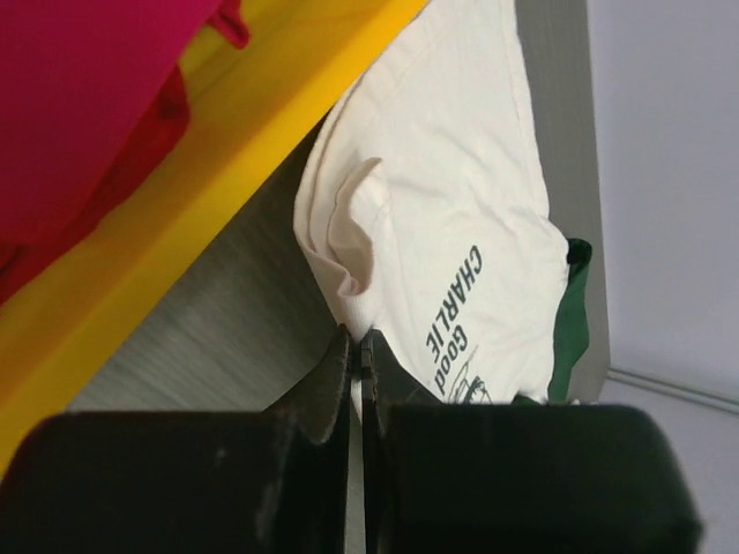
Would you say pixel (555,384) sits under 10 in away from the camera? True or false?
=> False.
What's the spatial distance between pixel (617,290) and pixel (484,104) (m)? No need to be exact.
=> About 0.63 m.
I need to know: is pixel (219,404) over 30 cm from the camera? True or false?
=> False.
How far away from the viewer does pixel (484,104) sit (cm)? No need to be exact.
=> About 35 cm.
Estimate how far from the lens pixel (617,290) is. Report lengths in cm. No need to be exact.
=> About 83 cm.
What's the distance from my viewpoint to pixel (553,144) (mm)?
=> About 480 mm.
